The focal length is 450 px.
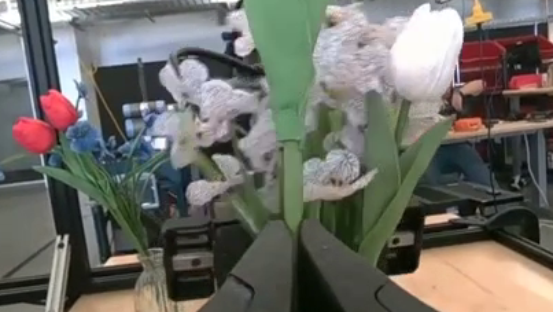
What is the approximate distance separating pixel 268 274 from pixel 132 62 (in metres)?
4.85

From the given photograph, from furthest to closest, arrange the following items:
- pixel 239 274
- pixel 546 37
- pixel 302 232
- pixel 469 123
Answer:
pixel 546 37 > pixel 469 123 > pixel 302 232 > pixel 239 274

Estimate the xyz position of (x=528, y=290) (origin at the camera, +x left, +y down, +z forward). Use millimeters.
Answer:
(-333, 178, 596)

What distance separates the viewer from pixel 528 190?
3640 mm

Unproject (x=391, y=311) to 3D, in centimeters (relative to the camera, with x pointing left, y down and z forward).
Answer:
(-1.6, 2.2, 6.4)

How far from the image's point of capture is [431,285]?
0.64 metres

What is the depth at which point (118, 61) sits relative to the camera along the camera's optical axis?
458.3 cm

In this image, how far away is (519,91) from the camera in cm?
378.0

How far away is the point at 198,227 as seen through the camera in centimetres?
28.2

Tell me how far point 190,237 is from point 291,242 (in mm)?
208

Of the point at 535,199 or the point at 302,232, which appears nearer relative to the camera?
the point at 302,232

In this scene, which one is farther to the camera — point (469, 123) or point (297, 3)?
point (469, 123)

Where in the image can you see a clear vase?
(151, 289)

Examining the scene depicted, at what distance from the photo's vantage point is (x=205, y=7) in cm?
461.2

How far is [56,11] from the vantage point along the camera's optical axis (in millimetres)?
4403

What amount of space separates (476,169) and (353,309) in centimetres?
370.1

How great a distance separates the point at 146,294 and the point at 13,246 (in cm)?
368.3

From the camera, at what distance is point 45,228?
4.02m
